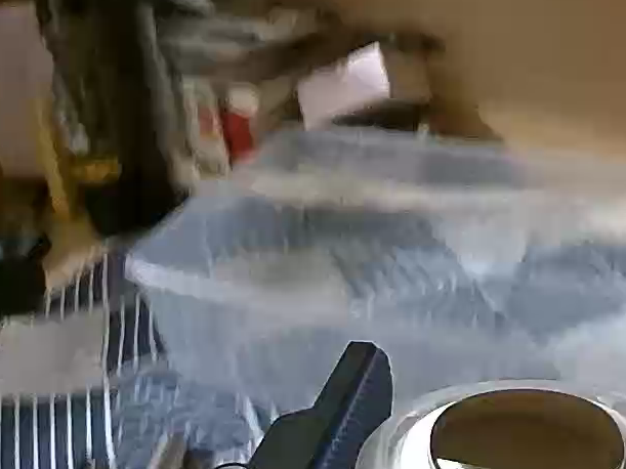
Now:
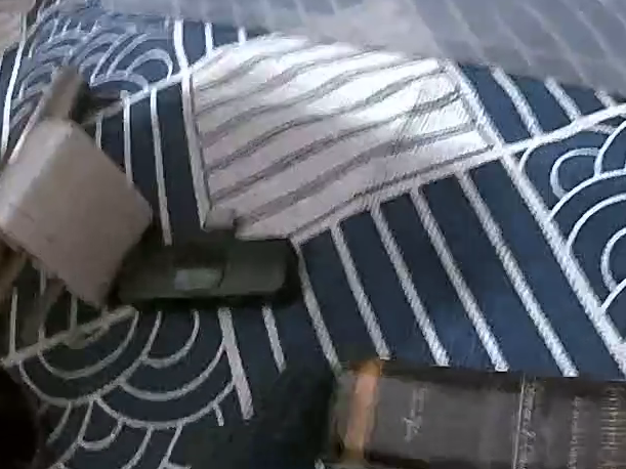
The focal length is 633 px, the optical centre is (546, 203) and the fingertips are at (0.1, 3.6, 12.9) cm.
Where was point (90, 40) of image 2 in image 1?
[174, 400]
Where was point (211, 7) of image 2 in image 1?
[271, 392]
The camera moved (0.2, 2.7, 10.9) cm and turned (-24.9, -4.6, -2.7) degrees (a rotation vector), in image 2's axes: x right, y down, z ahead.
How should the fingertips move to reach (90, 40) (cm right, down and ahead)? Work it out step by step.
In image 1: (174, 400)
Lens distortion: too large to triangulate
Depth ≈ 17.6 cm
Right of the camera ≈ -16.2 cm
Down from the camera ≈ -5.8 cm
From the fingertips = (right, down, depth) - fingertips = (-16.2, -5.8, 17.6) - (0.1, 3.6, 12.9) = (-16.3, -9.4, 4.7) cm
Between the fingers? no
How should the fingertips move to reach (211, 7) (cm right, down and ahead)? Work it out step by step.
In image 1: (271, 392)
Lens distortion: too large to triangulate
Depth ≈ 17.0 cm
Right of the camera ≈ -10.4 cm
Down from the camera ≈ -6.1 cm
From the fingertips = (right, down, depth) - fingertips = (-10.4, -6.1, 17.0) - (0.1, 3.6, 12.9) = (-10.5, -9.7, 4.1) cm
Between the fingers? no
